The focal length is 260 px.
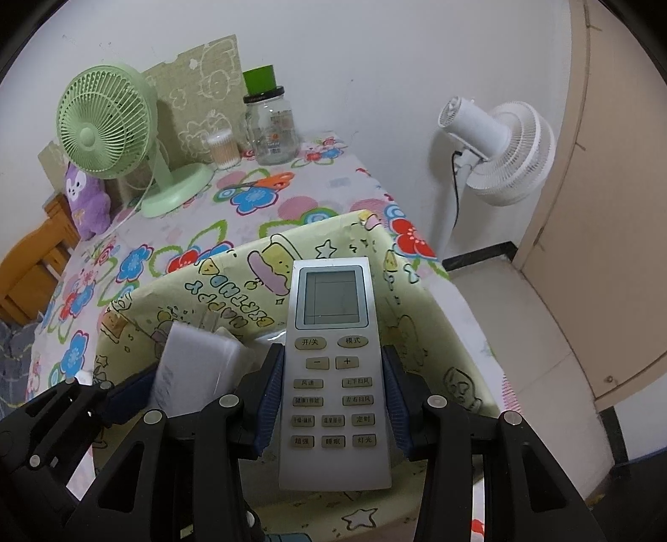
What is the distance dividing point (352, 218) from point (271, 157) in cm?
34.0

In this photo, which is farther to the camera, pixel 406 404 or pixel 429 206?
pixel 429 206

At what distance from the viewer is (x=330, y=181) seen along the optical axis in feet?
1.22

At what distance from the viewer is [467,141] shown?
1.533 feet

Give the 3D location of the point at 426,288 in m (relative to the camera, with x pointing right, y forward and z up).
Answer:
(0.043, 0.114, -0.008)

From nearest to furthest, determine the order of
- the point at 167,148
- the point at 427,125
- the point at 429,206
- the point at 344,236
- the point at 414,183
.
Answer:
the point at 344,236 → the point at 167,148 → the point at 427,125 → the point at 414,183 → the point at 429,206

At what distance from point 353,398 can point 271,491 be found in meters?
0.10

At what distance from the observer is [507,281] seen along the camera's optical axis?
1.06 m

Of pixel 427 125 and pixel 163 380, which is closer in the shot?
pixel 163 380

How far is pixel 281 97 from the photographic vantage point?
1.180 ft

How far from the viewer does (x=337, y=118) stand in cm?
53.0

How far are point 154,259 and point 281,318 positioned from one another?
26.0 centimetres

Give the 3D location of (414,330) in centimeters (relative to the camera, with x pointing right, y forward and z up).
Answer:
(3.9, 11.8, -2.8)

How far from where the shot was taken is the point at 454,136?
0.47 metres

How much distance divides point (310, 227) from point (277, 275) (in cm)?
3.6

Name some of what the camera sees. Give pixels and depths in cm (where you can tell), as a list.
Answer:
- white pedestal fan (500, 153): 44.9 cm
- beige door (610, 208)
- white air-conditioner remote control (333, 369): 10.3 cm

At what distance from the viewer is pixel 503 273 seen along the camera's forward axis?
3.595ft

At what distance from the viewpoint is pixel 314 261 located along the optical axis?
0.15 m
